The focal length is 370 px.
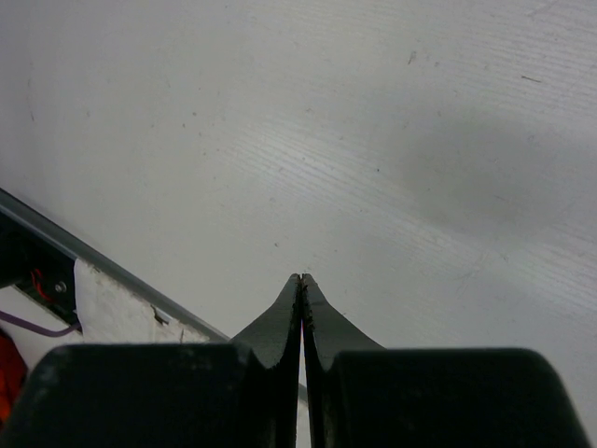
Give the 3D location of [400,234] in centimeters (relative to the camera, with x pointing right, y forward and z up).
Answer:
(6.2, 24.1, -0.3)

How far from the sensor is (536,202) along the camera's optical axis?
0.657 feet

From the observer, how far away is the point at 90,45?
323mm

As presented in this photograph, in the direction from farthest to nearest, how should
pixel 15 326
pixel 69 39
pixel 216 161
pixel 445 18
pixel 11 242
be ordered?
pixel 15 326 > pixel 11 242 > pixel 69 39 > pixel 216 161 > pixel 445 18

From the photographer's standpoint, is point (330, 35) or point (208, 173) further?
point (208, 173)

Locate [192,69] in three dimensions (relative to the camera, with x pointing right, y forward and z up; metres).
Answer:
(-0.087, 0.280, 0.123)

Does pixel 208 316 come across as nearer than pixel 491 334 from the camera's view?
No

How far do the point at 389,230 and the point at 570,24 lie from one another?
140 millimetres

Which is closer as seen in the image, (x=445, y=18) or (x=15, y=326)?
(x=445, y=18)

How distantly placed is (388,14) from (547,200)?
136mm

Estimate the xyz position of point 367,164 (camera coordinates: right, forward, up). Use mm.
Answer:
(40, 238, 42)

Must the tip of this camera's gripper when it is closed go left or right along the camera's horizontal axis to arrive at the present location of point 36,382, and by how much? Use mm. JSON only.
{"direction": "left", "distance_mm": 23}

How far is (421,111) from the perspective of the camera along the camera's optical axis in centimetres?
21.5

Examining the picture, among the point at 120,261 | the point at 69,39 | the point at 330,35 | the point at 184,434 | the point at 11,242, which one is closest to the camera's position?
the point at 184,434

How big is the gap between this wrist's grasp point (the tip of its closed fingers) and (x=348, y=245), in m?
0.12

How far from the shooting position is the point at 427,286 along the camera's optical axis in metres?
0.24

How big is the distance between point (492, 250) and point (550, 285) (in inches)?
1.44

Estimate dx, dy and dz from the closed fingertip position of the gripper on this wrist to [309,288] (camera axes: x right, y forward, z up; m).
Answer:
(0.003, -0.023, -0.002)

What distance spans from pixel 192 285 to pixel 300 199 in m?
0.15

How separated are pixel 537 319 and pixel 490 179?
0.09m

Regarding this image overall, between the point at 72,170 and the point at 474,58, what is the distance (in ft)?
1.28

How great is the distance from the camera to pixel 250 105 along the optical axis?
0.27m

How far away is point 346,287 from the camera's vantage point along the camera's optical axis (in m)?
0.27

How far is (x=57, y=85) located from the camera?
1.176 ft

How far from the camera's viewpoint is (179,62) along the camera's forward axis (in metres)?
0.28

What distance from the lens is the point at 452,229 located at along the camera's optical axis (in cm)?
22.5

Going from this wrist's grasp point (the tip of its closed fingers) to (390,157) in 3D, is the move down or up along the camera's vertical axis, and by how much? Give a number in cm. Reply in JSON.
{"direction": "up", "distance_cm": 6.3}
